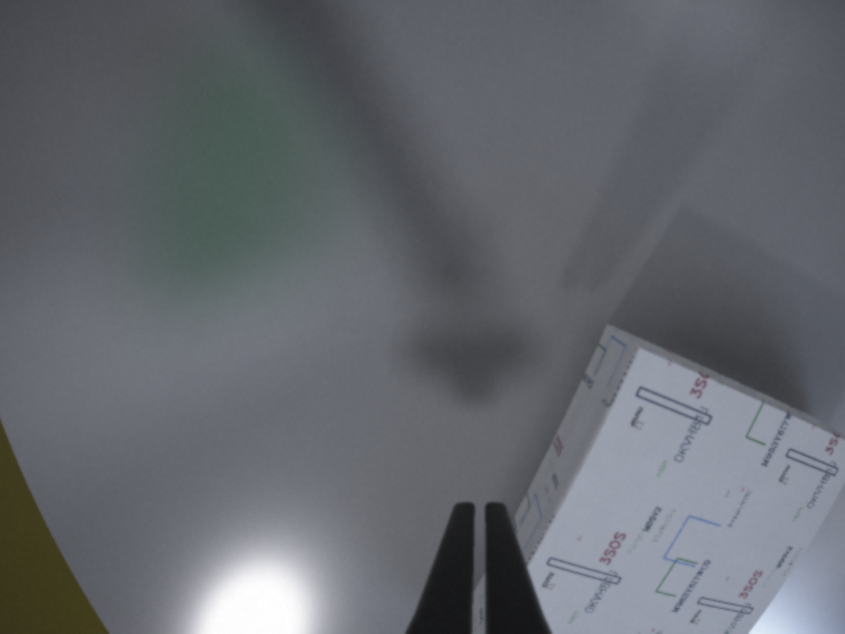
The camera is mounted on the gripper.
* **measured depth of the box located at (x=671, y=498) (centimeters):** 16.0
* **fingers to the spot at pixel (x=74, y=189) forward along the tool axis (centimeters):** 4.8
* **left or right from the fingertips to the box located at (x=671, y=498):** right
